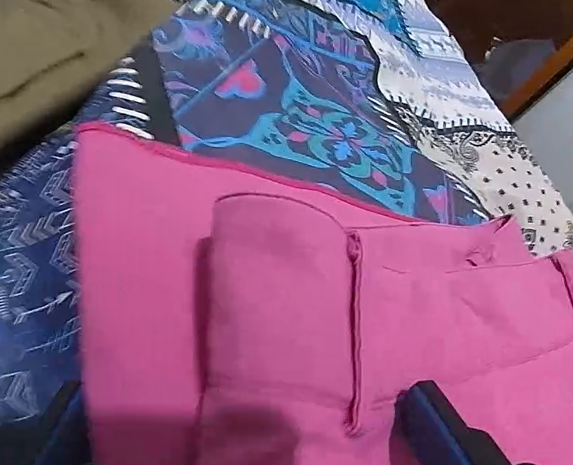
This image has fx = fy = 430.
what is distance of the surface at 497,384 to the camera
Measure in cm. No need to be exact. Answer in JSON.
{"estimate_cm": 13}
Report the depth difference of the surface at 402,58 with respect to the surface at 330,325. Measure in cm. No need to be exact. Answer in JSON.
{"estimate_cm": 26}
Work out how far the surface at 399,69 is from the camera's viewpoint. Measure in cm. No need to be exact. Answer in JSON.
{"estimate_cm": 35}
